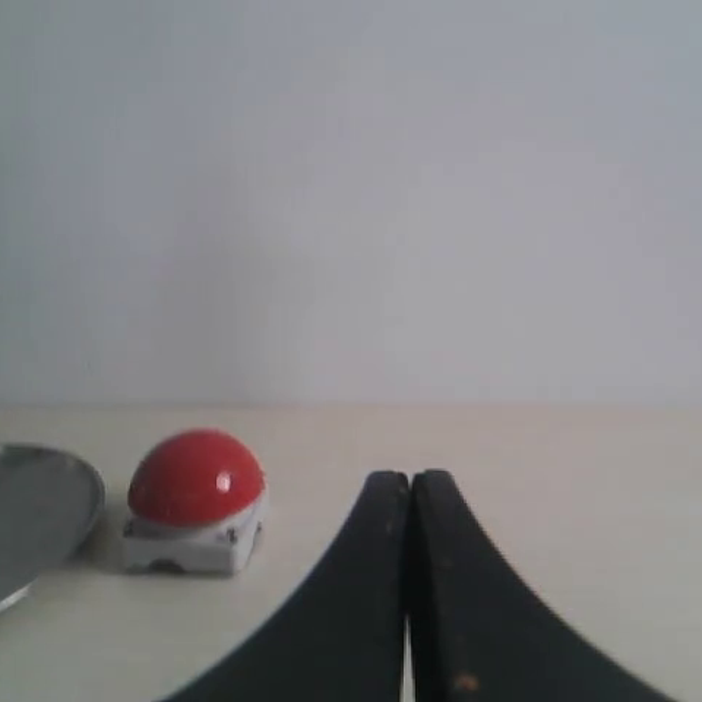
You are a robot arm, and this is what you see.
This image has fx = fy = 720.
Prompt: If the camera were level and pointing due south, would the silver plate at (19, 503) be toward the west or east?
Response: east

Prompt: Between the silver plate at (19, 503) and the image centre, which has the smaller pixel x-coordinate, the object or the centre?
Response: the object

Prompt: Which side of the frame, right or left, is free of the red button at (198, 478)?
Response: right

